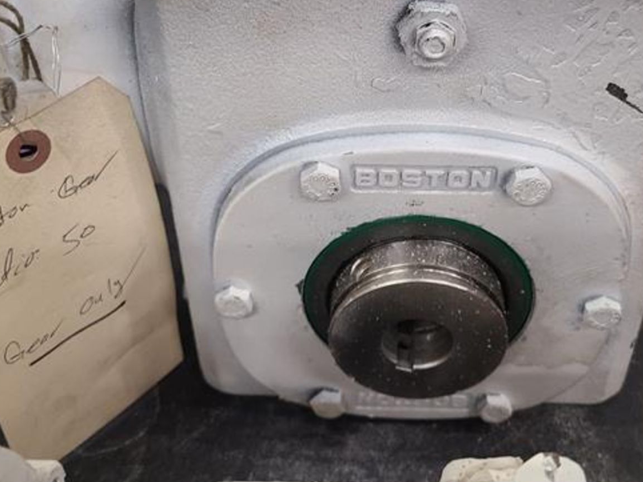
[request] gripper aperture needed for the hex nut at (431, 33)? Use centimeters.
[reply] about 2.1 cm
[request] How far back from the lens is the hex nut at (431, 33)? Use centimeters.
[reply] about 36.1 cm
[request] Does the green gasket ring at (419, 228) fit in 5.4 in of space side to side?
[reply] yes
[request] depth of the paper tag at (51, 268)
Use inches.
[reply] about 16.4 in
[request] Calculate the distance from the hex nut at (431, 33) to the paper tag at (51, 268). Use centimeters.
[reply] about 16.5 cm
